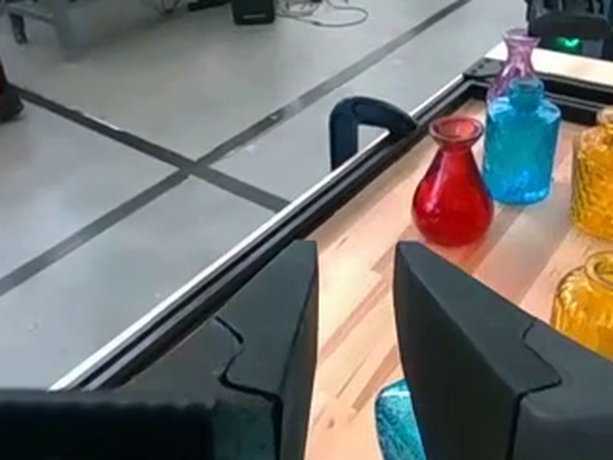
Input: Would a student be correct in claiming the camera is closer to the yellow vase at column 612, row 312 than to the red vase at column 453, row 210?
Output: Yes
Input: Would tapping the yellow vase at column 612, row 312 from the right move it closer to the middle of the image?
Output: Yes
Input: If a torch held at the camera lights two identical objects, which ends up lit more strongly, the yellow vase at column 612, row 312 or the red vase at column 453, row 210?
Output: The yellow vase
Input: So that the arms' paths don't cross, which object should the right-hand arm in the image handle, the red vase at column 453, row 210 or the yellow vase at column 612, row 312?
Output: The yellow vase
